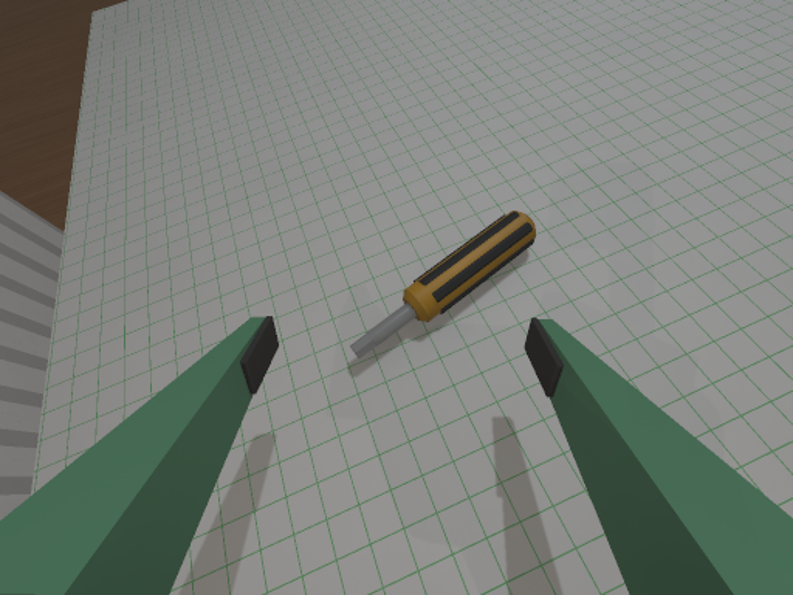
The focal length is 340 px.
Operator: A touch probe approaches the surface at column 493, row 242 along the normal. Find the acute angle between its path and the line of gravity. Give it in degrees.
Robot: 8
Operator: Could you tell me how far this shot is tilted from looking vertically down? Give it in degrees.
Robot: 29
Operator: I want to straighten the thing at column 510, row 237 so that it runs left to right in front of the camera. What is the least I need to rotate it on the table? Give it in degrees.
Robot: 37
